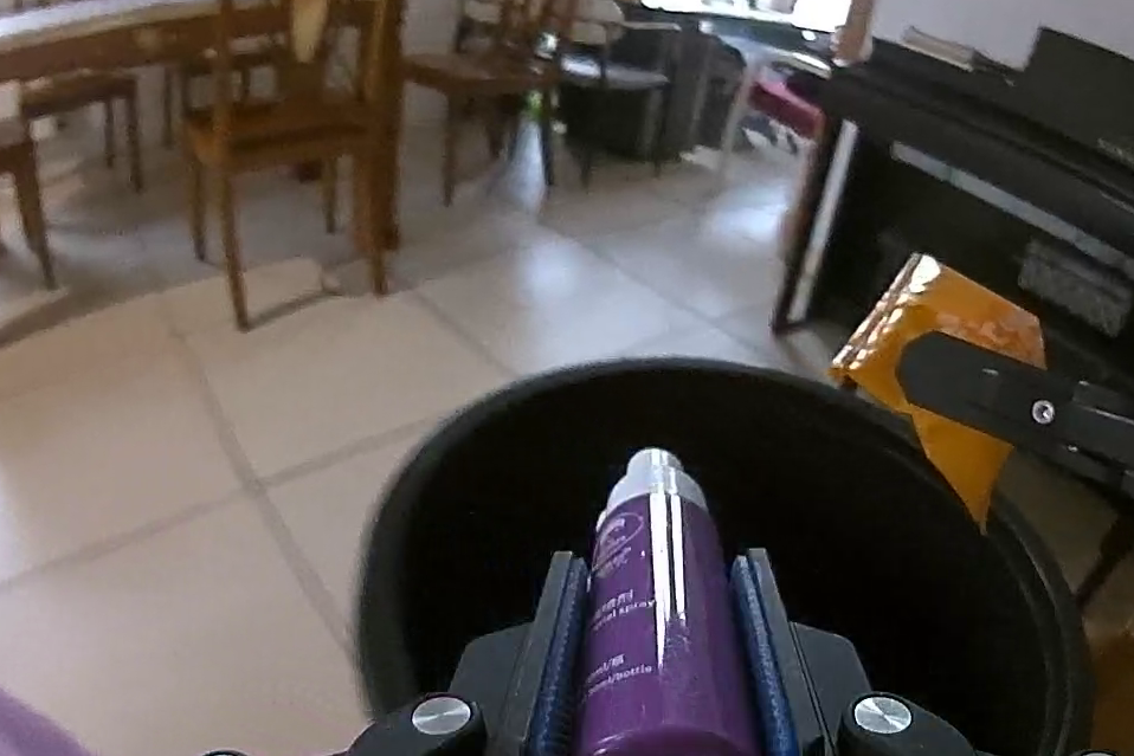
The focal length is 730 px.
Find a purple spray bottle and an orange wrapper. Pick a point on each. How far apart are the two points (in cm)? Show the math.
Purple spray bottle: at (657, 666), depth: about 9.0 cm
Orange wrapper: at (894, 325), depth: about 18.2 cm
Difference across the image: about 8.3 cm
Depth difference = 18.2 - 9.0 = 9.2 cm
Straight-line distance = sqrt(difference across the image^2 + depth difference^2) = sqrt(8.3^2 + 9.2^2) = 12.4 cm
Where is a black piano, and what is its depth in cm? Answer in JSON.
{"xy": [1058, 167], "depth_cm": 120.4}
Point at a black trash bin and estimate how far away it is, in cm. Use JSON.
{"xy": [456, 490], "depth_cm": 27.0}
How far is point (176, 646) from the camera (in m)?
0.850
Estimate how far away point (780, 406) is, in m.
0.342
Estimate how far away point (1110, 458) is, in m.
0.117
